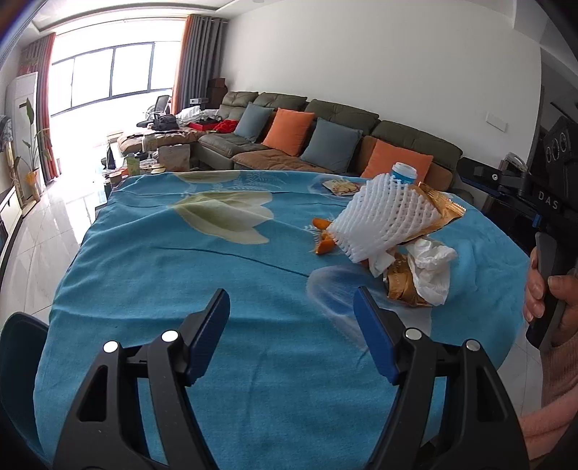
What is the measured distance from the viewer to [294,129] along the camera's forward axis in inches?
68.03

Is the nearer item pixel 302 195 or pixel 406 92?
pixel 302 195

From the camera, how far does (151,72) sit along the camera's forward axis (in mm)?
2990

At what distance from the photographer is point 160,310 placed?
0.15m

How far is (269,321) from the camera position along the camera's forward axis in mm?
167

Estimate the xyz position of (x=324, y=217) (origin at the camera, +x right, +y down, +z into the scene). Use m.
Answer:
(0.049, -0.023, 0.326)

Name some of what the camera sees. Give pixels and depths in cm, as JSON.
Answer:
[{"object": "blue cloth", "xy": [180, 253], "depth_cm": 21.4}]

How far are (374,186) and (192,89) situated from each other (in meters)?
3.76

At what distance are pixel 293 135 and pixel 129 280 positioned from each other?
181.3 centimetres

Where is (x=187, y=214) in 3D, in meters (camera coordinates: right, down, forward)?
(-0.129, -0.023, 0.253)

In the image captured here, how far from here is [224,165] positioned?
1.80m

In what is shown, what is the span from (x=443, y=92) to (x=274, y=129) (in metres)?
1.51

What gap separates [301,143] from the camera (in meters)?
1.76

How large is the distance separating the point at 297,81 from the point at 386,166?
152.7 cm

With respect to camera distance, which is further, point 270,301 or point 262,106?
point 262,106

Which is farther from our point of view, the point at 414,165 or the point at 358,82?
the point at 358,82

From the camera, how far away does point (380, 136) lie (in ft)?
4.83

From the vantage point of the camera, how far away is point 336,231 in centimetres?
23.1
